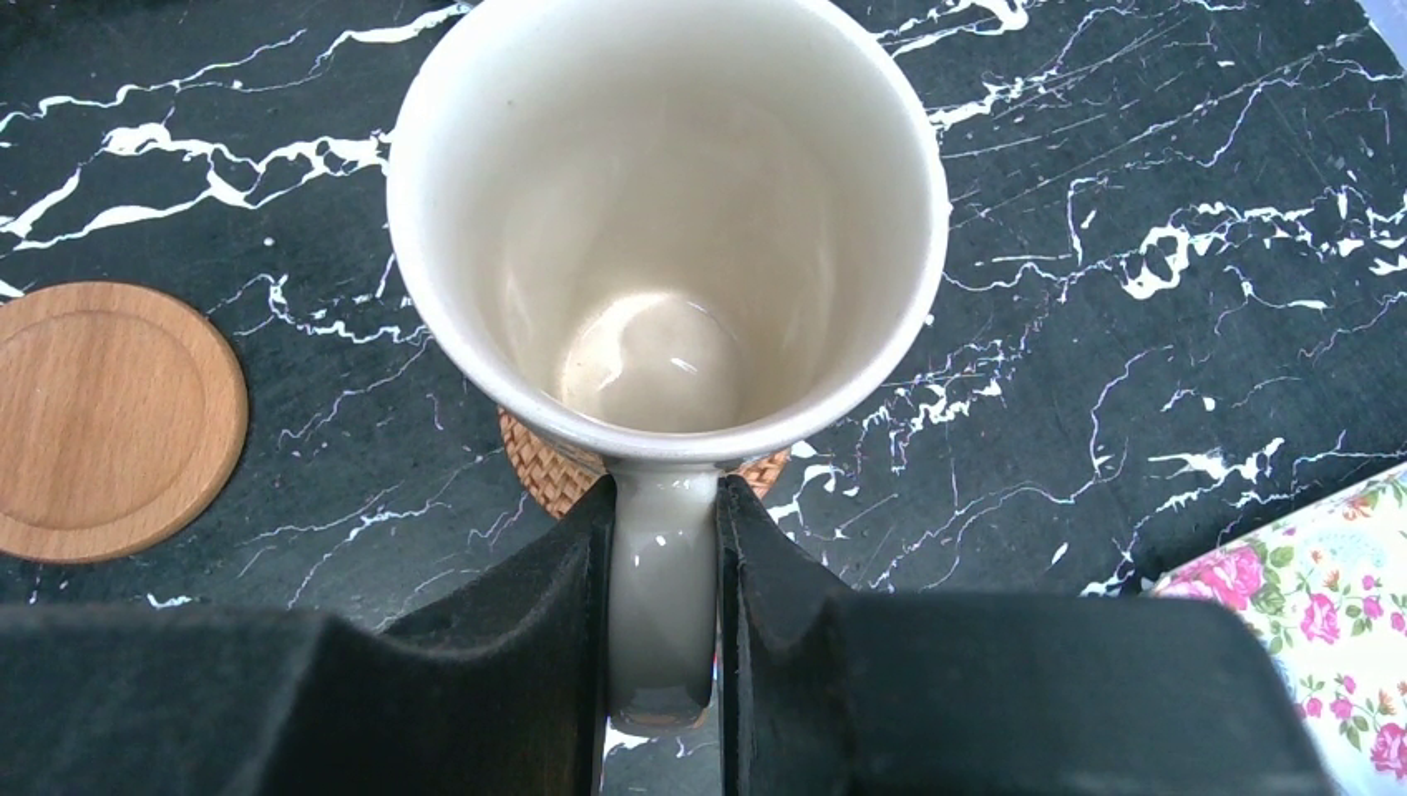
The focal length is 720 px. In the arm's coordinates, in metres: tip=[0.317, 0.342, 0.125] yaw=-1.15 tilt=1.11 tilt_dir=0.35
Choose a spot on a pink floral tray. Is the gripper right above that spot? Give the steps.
Pink floral tray: pixel (1306, 576)
Going straight down, the gripper lands at: (667, 490)
Error right in the picture ≈ 0.265 m
Error up in the picture ≈ -0.019 m
Picture right, in the arm's axes = (cos(yaw), sin(yaw)) = (cos(-1.15), sin(-1.15)) = (0.408, -0.913)
Picture up, in the arm's axes = (-sin(yaw), cos(yaw)) = (0.913, 0.408)
Move = error right × picture right + error up × picture up = 0.265 × (0.408, -0.913) + (-0.019) × (0.913, 0.408) = (0.091, -0.250) m
Goal = tip + move = (0.317, 0.342) + (0.091, -0.250) = (0.408, 0.092) m
Distance to move = √(0.091² + (-0.250)²) = 0.266 m
Lined up (within 0.02 m)? 0.266 ≥ 0.02, so no
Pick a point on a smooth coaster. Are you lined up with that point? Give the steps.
Smooth coaster: pixel (125, 402)
Going straight down, the gripper lands at: (667, 490)
Error right in the picture ≈ -0.164 m
Error up in the picture ≈ 0.037 m
Picture right, in the arm's axes = (cos(yaw), sin(yaw)) = (cos(-1.15), sin(-1.15)) = (0.408, -0.913)
Picture up, in the arm's axes = (-sin(yaw), cos(yaw)) = (0.913, 0.408)
Move = error right × picture right + error up × picture up = -0.164 × (0.408, -0.913) + 0.037 × (0.913, 0.408) = (-0.033, 0.165) m
Goal = tip + move = (0.317, 0.342) + (-0.033, 0.165) = (0.284, 0.507) m
Distance to move = √((-0.033)² + 0.165²) = 0.168 m
Lined up (within 0.02 m)? 0.168 ≥ 0.02, so no
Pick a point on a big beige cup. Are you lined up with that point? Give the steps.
Big beige cup: pixel (666, 191)
Going straight down, the gripper lands at: (667, 490)
Error right in the picture ≈ -0.001 m
Error up in the picture ≈ 0.067 m
Picture right, in the arm's axes = (cos(yaw), sin(yaw)) = (cos(-1.15), sin(-1.15)) = (0.408, -0.913)
Picture up, in the arm's axes = (-sin(yaw), cos(yaw)) = (0.913, 0.408)
Move = error right × picture right + error up × picture up = -0.001 × (0.408, -0.913) + 0.067 × (0.913, 0.408) = (0.061, 0.028) m
Goal = tip + move = (0.317, 0.342) + (0.061, 0.028) = (0.378, 0.370) m
Distance to move = √(0.061² + 0.028²) = 0.067 m
Lined up (within 0.02 m)? 0.067 ≥ 0.02, so no
